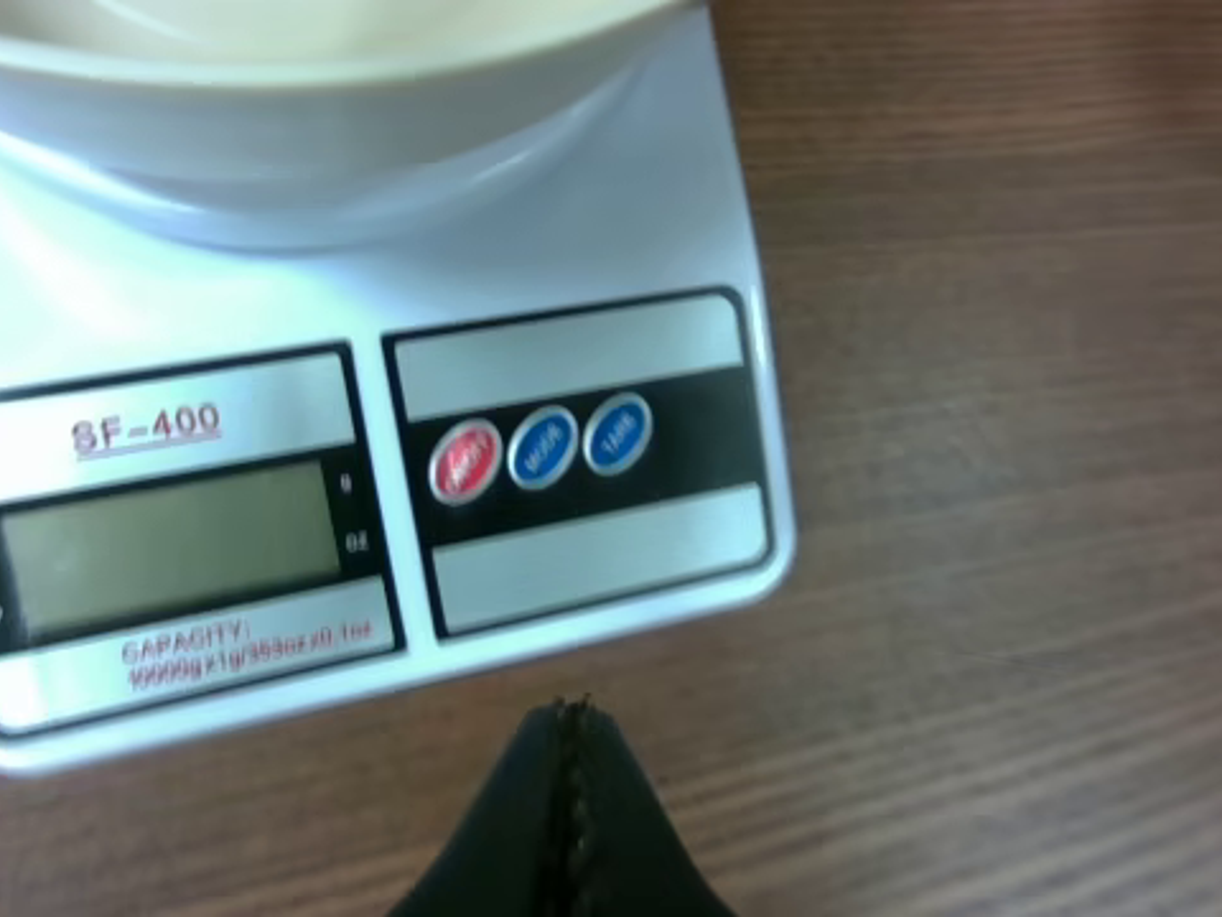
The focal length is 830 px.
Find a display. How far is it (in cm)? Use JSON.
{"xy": [184, 546], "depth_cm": 13.6}
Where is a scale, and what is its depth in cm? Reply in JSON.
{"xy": [291, 482], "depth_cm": 14.0}
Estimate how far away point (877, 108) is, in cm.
19.4
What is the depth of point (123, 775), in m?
0.150
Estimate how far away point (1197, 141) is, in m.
0.218
